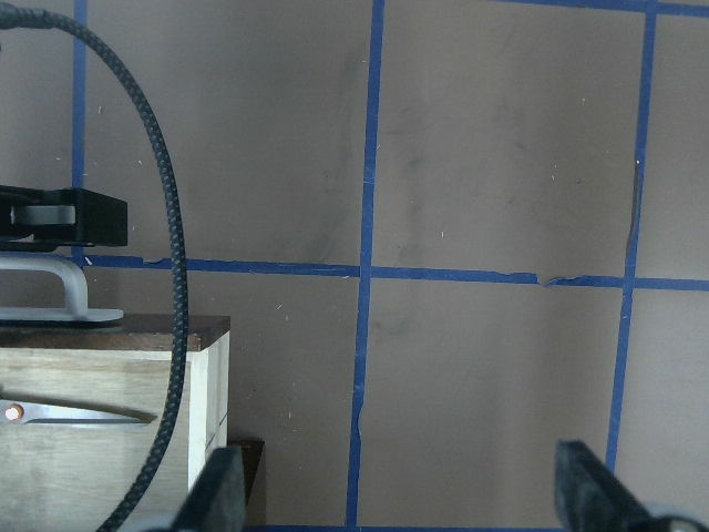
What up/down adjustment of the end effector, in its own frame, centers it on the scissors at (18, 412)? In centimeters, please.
down: 4.9 cm
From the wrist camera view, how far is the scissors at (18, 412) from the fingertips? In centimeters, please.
27.6 cm
